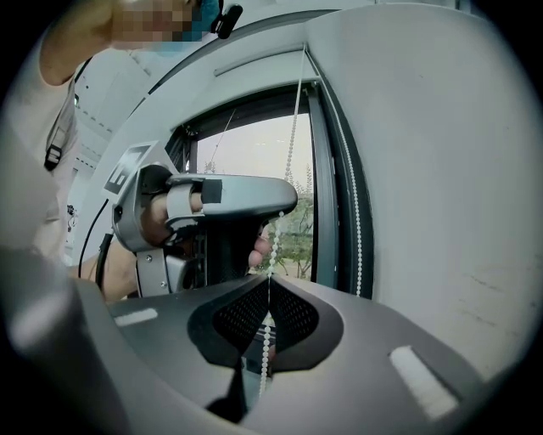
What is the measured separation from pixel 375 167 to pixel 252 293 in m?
0.213

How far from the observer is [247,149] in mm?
538

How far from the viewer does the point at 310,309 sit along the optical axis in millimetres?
61

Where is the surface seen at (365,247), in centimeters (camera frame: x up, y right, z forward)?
(-4.8, 13.6, 16.0)

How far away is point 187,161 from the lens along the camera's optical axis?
23.83 inches

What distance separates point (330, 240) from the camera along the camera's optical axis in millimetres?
214

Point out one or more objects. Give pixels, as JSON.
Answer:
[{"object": "bead chain", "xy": [292, 128]}]

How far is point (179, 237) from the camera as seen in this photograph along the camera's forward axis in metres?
0.104

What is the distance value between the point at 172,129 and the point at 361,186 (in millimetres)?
826

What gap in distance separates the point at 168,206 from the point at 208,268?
66 millimetres

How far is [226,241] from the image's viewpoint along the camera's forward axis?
11.6 centimetres

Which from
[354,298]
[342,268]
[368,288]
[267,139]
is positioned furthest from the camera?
[267,139]

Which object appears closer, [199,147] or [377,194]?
[377,194]

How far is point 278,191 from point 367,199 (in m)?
0.167

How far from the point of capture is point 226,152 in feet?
1.865

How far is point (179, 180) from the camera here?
0.280 feet

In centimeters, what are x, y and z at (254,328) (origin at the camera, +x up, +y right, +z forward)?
(-8.7, -1.3, 7.9)

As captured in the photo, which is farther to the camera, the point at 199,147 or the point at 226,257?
the point at 199,147
